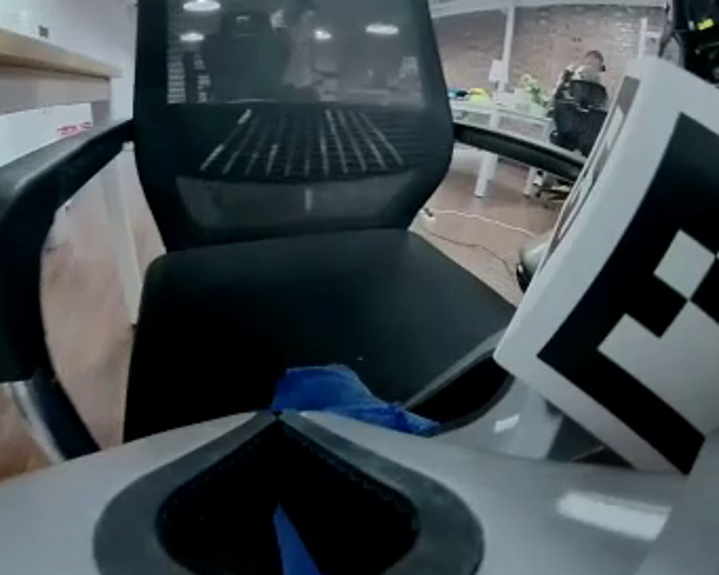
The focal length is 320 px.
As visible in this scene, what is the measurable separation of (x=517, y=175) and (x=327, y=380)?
4378mm

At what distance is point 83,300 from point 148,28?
3.627ft

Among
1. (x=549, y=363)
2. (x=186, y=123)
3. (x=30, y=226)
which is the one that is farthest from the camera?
(x=186, y=123)

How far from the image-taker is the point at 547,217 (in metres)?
2.55

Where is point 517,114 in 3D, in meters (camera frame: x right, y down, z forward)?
(1.428, -1.429, 2.529)

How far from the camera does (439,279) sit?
1.650 ft

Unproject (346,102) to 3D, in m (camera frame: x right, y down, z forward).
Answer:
(-0.008, -0.285, 0.450)

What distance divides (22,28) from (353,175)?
2228 mm

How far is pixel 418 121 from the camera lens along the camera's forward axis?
1.621ft

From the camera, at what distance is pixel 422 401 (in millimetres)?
182

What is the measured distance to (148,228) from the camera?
1.45 meters

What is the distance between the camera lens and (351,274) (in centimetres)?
47.3

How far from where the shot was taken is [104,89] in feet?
1.55

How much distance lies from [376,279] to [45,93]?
0.53 meters

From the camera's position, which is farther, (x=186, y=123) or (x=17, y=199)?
(x=186, y=123)

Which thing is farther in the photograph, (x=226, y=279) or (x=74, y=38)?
(x=74, y=38)

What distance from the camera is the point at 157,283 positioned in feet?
1.22

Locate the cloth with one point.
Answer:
[334,394]
